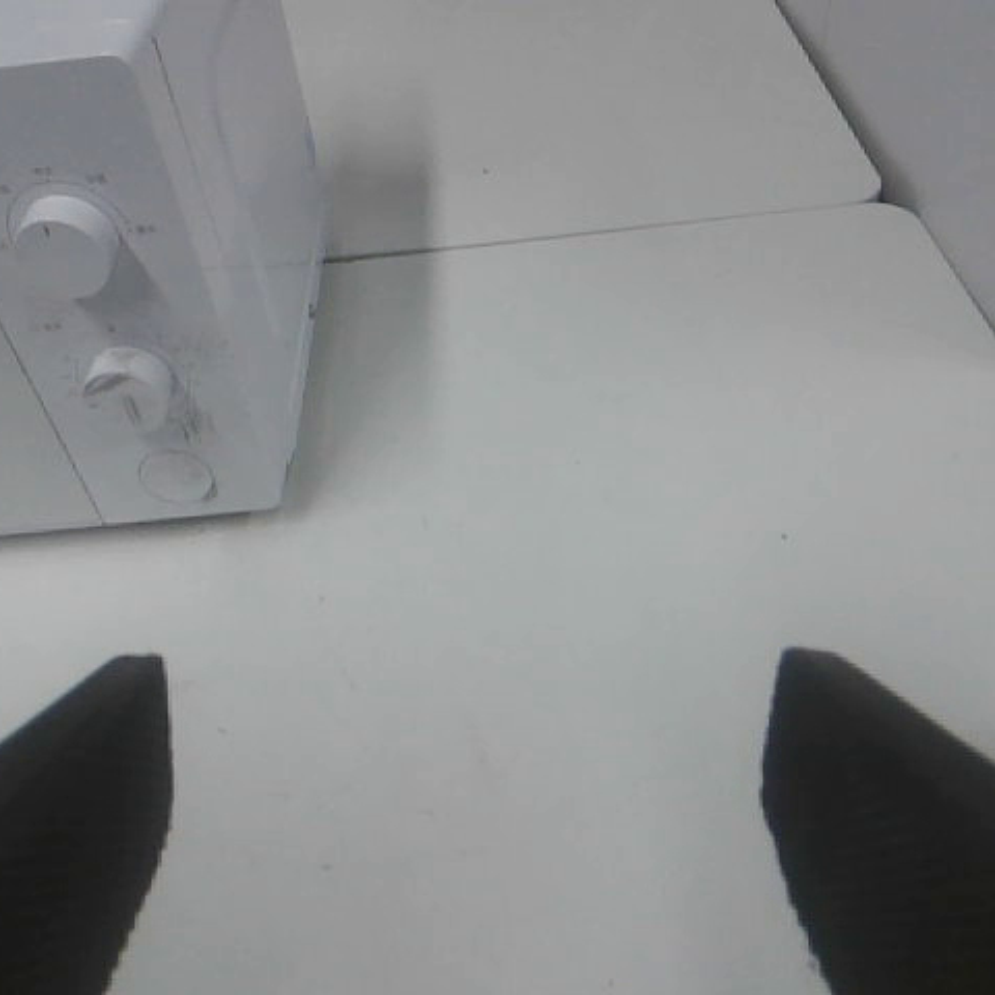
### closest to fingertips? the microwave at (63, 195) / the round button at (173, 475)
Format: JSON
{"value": "microwave"}

